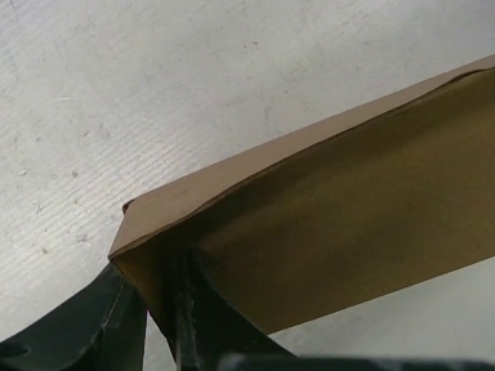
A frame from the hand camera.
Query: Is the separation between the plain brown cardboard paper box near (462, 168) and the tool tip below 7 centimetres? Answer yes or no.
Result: No.
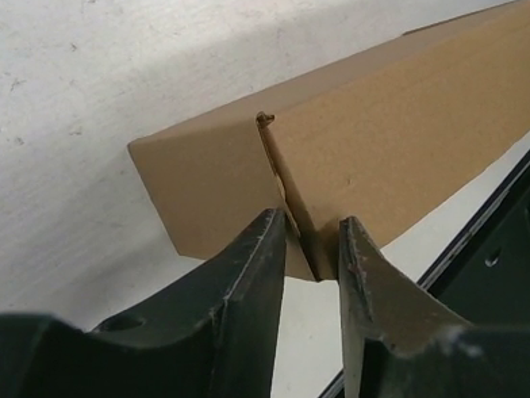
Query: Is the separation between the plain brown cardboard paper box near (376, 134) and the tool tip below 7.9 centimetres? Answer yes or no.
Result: Yes.
